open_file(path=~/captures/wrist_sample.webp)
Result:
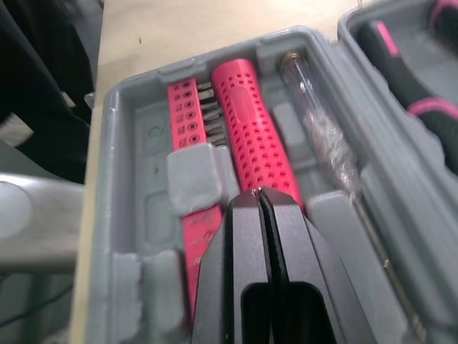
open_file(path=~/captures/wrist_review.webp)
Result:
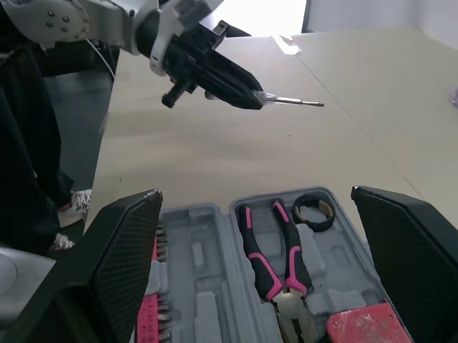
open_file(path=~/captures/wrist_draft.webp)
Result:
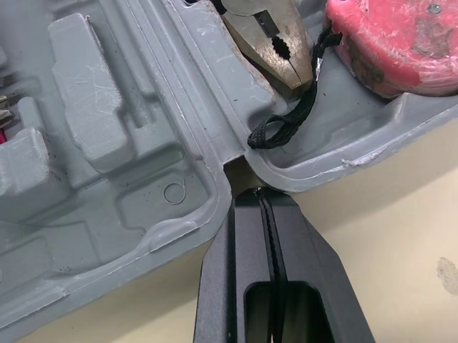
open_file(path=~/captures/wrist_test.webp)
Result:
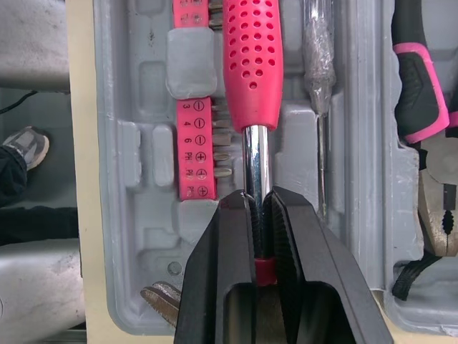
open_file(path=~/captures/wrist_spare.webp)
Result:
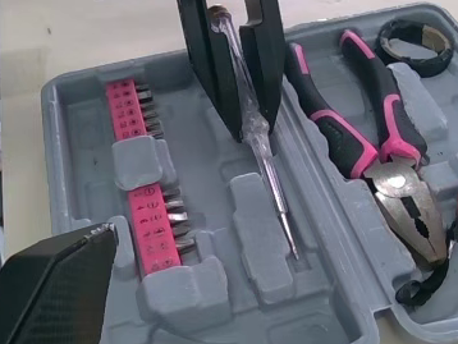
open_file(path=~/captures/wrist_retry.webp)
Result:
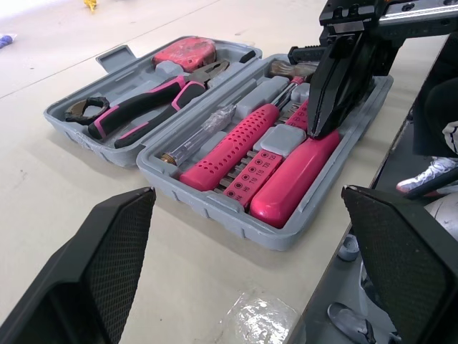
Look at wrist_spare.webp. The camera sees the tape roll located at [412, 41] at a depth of 312 millimetres.
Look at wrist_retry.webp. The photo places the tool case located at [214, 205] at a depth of 152 millimetres.
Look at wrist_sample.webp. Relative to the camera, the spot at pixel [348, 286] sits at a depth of 59 millimetres.
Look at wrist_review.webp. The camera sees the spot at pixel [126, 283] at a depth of 68 millimetres.
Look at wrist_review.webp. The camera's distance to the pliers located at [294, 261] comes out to 252 millimetres.
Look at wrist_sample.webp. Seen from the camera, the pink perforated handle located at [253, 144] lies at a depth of 116 millimetres.
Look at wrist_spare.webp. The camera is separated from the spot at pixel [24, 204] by 250 millimetres.
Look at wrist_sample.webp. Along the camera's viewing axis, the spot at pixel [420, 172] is 94 millimetres out.
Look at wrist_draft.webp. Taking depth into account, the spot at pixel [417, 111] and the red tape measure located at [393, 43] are 24 millimetres apart.
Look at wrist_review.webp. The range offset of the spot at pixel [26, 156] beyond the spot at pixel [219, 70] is 483 millimetres.
